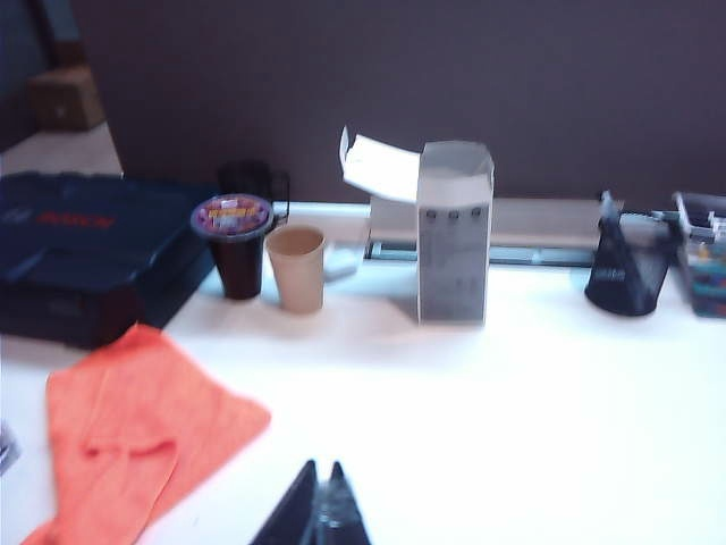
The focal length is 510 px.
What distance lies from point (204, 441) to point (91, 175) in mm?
541

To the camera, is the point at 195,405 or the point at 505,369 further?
the point at 505,369

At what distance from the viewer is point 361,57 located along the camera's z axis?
0.72 metres

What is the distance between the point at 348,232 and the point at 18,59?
3811mm

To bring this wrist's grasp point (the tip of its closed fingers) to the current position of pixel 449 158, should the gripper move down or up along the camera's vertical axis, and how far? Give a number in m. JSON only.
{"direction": "up", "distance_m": 0.172}

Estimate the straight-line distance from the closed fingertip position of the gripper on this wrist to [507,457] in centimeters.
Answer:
42.0

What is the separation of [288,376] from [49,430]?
9.06 inches

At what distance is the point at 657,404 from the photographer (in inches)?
20.27

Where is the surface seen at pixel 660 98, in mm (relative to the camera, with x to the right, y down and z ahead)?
(386, -235, 693)

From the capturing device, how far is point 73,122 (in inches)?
141.05

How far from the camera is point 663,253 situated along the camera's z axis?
0.61 meters

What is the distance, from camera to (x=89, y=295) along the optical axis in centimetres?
55.8

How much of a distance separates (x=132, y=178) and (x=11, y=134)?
340.1cm

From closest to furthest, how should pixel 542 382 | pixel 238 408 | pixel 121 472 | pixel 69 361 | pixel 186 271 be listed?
pixel 121 472, pixel 238 408, pixel 542 382, pixel 69 361, pixel 186 271

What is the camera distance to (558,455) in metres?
0.47

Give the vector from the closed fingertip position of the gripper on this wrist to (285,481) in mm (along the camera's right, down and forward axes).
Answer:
(-68, 147, 364)

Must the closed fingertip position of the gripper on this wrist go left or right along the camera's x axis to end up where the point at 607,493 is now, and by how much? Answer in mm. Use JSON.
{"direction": "right", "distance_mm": 208}

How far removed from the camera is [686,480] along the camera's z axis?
445 mm

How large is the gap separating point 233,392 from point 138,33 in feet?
1.79

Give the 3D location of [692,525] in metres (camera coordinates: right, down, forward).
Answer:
(0.256, 0.201, 0.411)

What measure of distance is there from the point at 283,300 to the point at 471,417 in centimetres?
27.3

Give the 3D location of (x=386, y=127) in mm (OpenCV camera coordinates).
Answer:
(20, -218, 769)

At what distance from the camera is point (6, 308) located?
0.61 m

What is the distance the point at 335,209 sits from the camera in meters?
0.87

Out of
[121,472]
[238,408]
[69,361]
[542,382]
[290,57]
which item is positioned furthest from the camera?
[290,57]

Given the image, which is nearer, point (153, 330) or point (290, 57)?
point (153, 330)

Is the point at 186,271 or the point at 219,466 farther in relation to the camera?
the point at 186,271
